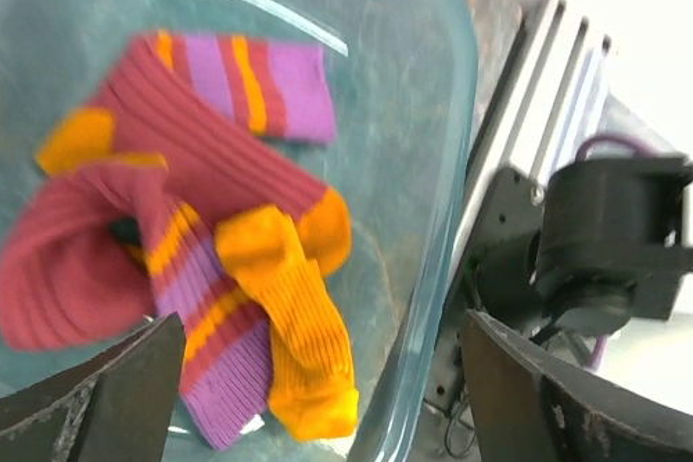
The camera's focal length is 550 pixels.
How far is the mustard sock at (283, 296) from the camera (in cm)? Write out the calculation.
True size ~ 12.3 cm
Edges: (254, 209), (331, 437)
Size in the image = sqrt((331 - 254)**2 + (437 - 209)**2) = 241 px
Depth = focal length * true size / size in the image = 550 * 12.3 / 241 = 28.1 cm
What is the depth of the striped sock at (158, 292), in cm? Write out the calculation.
True size ~ 14.3 cm
Edges: (17, 222), (269, 348)
Size in the image = sqrt((269 - 17)**2 + (348 - 222)**2) = 282 px
Depth = focal length * true size / size in the image = 550 * 14.3 / 282 = 27.9 cm
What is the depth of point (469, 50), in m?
0.339
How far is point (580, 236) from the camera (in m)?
0.270
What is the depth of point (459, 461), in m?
0.349
